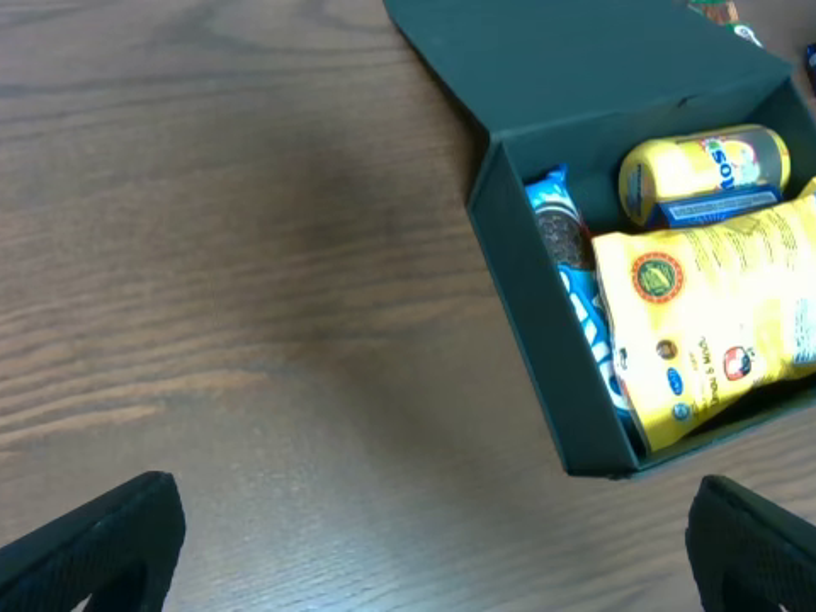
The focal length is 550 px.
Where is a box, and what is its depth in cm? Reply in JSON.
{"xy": [583, 77], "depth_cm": 33.1}
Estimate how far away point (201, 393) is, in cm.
31.2
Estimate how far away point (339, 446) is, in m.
0.313
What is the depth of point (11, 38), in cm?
35.9
